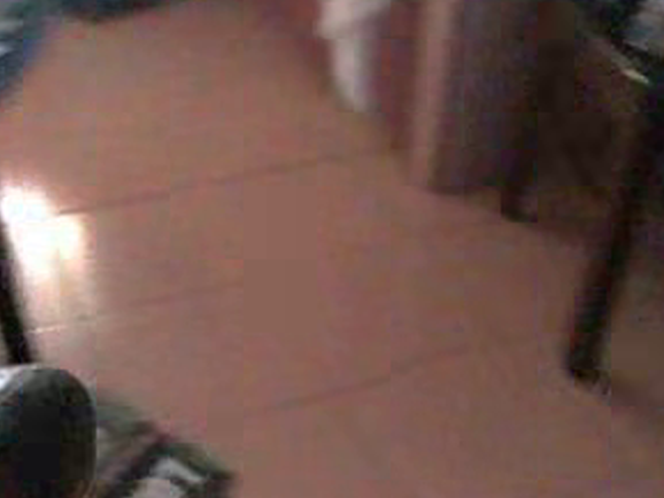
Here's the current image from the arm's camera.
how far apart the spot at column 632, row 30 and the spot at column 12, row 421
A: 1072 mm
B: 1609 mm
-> A
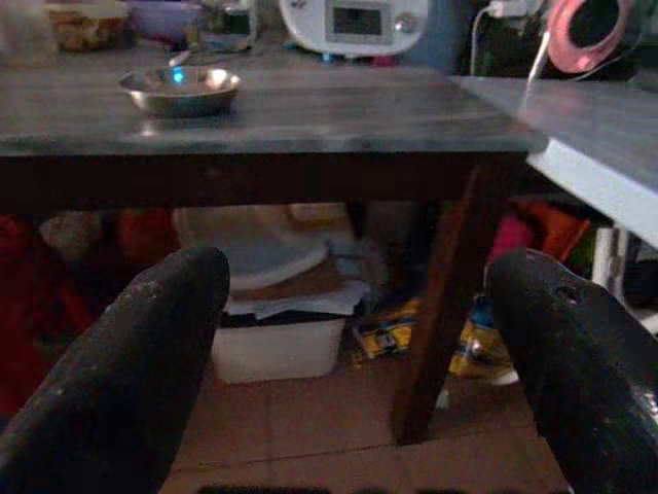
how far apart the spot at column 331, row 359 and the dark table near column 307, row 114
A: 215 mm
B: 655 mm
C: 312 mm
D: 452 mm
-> B
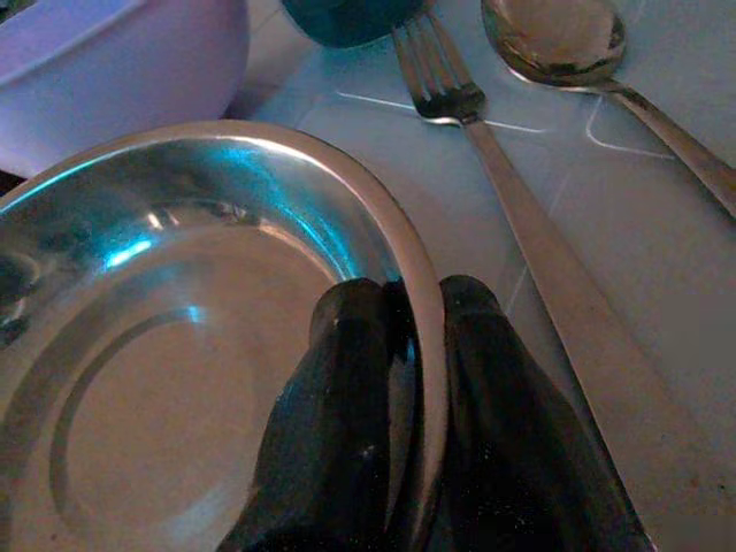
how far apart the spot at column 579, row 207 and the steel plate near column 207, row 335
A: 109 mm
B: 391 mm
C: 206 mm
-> A
